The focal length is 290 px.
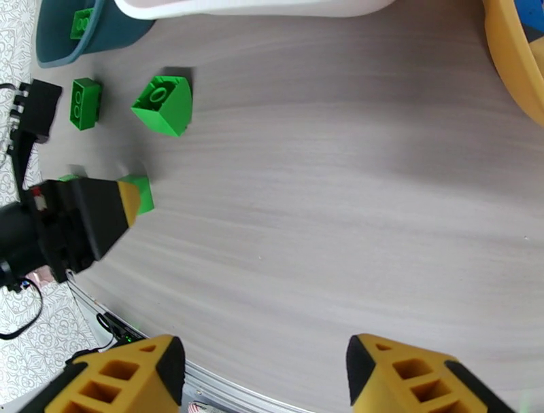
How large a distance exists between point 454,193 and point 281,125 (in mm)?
104

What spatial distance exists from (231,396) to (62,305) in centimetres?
51.4

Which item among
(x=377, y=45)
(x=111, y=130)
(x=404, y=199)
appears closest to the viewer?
(x=377, y=45)

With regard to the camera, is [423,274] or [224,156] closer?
[423,274]

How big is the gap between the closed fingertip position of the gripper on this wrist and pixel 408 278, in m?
0.103

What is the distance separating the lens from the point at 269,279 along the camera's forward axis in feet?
0.675

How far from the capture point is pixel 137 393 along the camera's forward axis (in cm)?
5.3

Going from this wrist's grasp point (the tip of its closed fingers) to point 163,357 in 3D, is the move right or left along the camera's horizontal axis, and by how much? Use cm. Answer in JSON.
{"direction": "left", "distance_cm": 3.4}

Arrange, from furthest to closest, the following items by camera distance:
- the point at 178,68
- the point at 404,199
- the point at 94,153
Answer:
the point at 94,153 → the point at 178,68 → the point at 404,199

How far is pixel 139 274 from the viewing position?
1.003 ft

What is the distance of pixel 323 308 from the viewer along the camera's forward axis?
0.630 ft

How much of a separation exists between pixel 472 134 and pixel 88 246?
0.246 meters

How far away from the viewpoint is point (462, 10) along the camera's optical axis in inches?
3.37

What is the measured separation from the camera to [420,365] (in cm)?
6.5

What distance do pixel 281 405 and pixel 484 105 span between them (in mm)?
340

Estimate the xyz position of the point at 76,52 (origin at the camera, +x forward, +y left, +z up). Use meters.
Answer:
(0.131, 0.127, 0.103)

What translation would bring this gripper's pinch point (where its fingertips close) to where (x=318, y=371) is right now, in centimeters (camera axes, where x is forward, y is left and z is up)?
(13.1, -4.1, -9.5)

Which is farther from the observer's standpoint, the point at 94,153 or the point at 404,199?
the point at 94,153

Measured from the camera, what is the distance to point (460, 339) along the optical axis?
0.146 meters

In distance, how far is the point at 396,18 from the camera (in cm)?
10.6

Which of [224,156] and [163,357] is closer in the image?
[163,357]

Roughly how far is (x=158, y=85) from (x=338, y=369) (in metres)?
0.265

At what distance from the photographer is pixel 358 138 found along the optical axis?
0.141 meters

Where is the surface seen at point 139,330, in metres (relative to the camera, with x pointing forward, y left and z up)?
(0.383, 0.203, -0.190)

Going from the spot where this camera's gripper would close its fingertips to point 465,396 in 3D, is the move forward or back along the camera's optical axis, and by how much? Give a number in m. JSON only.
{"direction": "back", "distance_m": 0.047}

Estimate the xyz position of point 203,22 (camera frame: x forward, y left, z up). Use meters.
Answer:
(0.155, 0.044, 0.124)
